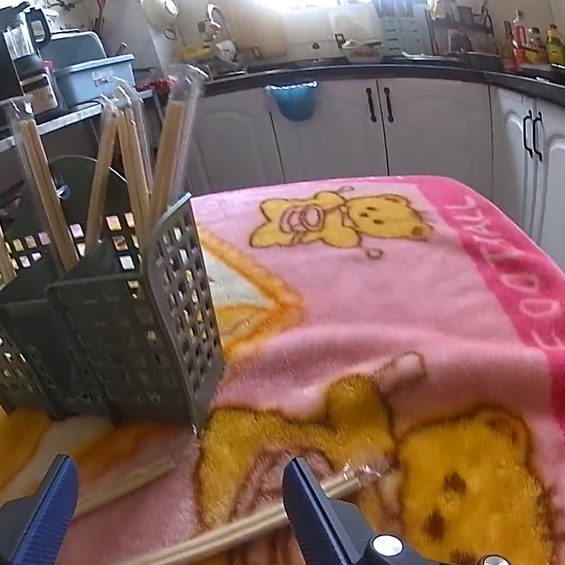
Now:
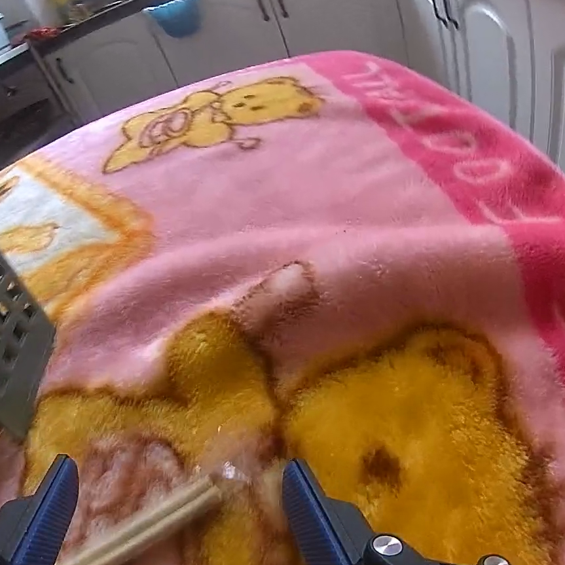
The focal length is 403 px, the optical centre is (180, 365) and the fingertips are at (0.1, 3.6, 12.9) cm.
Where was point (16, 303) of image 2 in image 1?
[212, 334]
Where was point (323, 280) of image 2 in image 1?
[430, 368]
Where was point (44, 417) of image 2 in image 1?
[218, 423]
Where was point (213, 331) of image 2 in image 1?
[359, 387]
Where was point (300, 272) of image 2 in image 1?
[416, 359]
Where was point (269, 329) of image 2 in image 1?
[394, 392]
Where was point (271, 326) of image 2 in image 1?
[396, 390]
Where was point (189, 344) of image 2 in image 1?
[342, 392]
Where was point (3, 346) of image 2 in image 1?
[201, 363]
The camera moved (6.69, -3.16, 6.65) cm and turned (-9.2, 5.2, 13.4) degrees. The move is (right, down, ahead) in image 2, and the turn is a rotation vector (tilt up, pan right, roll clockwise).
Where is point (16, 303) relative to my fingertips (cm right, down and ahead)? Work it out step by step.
In image 1: (212, 334)
Lens distortion: too large to triangulate
Estimated depth ≈ 18.2 cm
Right of the camera ≈ -7.9 cm
Down from the camera ≈ -3.0 cm
Offset = (right, down, depth) − fingertips = (-7.9, -3.0, 18.2) − (0.1, 3.6, 12.9) = (-8.0, -6.6, 5.3) cm
Is that point where the fingertips would close? no
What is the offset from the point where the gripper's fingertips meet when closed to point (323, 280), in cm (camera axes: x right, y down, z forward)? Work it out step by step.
In image 1: (430, 368)
Lens distortion: too large to triangulate
Estimated depth ≈ 14.5 cm
Right of the camera ≈ 5.5 cm
Down from the camera ≈ -3.3 cm
Offset = (right, down, depth) − fingertips = (5.5, -3.3, 14.5) − (0.1, 3.6, 12.9) = (5.4, -6.9, 1.6) cm
Is that point where the fingertips would close? no
